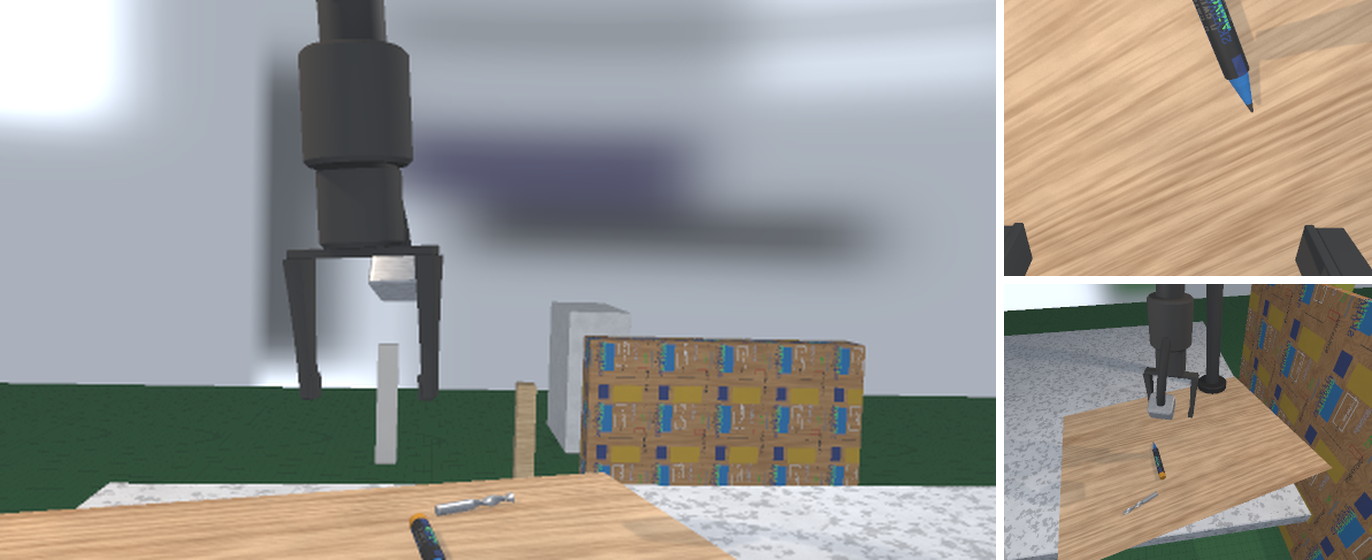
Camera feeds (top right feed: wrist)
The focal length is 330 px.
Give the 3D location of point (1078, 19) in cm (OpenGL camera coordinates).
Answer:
(-5.5, 5.9, -15.7)

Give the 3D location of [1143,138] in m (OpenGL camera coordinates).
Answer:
(-0.027, 0.000, -0.195)

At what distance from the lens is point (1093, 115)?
18.4 cm

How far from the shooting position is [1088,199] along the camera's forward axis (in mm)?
213

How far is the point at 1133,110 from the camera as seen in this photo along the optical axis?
185 mm

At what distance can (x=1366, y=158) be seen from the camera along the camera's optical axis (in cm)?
22.2

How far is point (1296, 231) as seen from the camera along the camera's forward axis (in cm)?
25.0

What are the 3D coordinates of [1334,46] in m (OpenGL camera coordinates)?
(0.080, 0.050, -0.181)

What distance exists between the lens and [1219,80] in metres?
0.182

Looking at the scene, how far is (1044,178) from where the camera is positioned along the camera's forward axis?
200mm

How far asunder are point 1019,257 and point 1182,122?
0.128 metres

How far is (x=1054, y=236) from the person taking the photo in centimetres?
22.5

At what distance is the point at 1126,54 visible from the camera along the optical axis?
0.169 metres
